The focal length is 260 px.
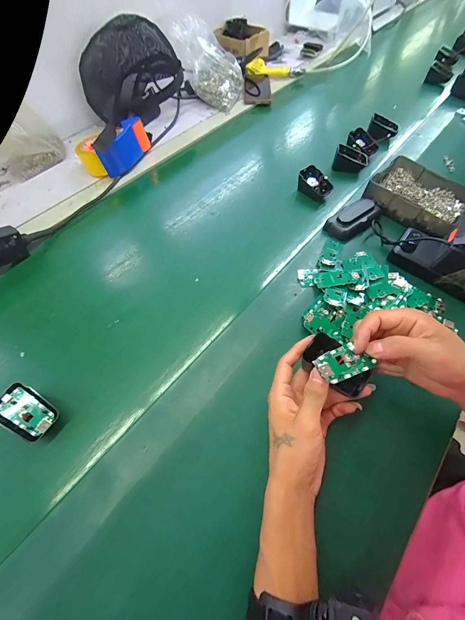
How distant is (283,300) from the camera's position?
0.404 m

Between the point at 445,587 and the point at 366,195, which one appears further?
the point at 366,195

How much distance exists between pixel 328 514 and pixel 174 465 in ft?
0.545

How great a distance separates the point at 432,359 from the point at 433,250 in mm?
230

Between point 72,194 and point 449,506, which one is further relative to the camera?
point 72,194

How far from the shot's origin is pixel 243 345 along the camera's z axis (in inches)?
14.45

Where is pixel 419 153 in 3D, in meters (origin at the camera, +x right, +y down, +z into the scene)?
(0.429, -0.358, 0.603)

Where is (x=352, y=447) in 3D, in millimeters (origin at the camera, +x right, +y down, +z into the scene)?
(141, 162, 311)

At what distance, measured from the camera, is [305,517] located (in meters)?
0.239

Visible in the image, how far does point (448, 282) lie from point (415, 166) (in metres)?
0.257

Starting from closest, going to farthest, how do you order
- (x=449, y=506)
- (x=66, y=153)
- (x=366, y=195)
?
(x=449, y=506), (x=366, y=195), (x=66, y=153)

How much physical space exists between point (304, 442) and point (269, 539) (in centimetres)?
8.3

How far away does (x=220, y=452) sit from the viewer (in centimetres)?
30.9

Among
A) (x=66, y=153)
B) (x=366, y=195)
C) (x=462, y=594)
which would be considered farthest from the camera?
(x=66, y=153)

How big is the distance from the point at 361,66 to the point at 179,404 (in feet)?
4.038

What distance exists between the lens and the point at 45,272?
47.6 cm

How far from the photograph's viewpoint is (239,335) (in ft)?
1.226

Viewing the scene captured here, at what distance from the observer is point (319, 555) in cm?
23.7

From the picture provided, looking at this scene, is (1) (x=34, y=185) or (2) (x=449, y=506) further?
(1) (x=34, y=185)

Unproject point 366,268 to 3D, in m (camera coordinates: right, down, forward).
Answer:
(0.213, -0.066, 0.417)

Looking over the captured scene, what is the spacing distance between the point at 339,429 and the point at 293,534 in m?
0.135

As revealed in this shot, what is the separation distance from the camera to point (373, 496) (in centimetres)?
27.7

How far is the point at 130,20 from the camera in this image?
58.5 centimetres
